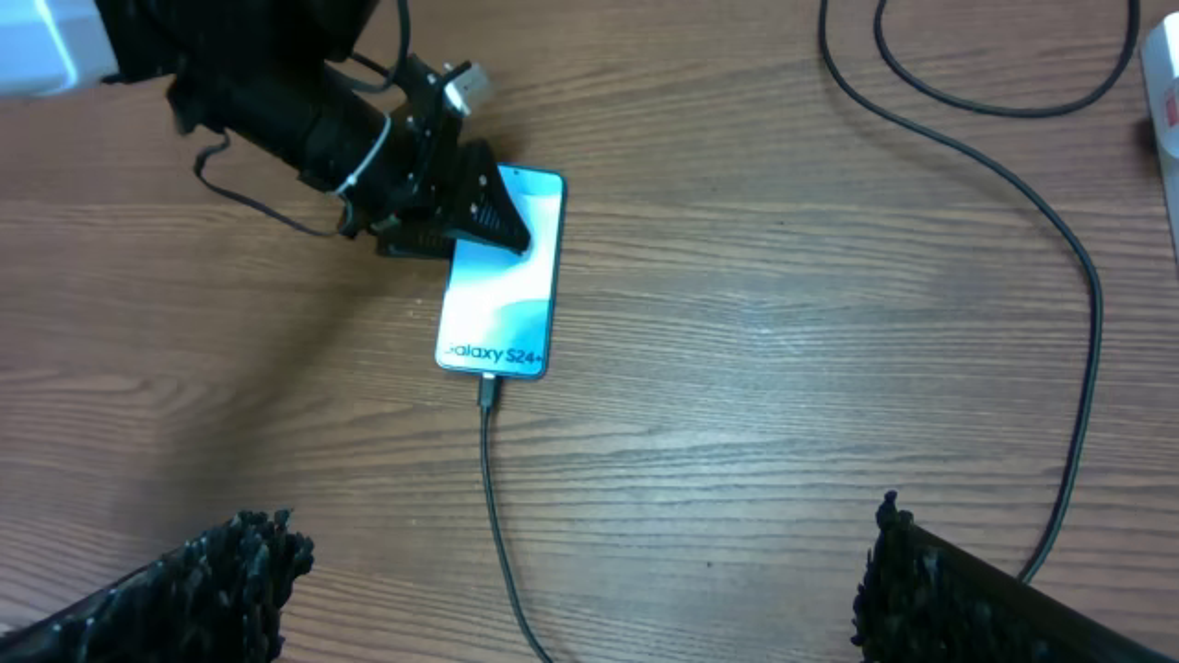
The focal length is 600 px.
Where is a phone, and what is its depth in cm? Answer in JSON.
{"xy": [501, 288], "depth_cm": 43.2}
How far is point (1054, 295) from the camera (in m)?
0.365
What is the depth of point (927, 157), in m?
0.405
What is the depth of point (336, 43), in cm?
32.1
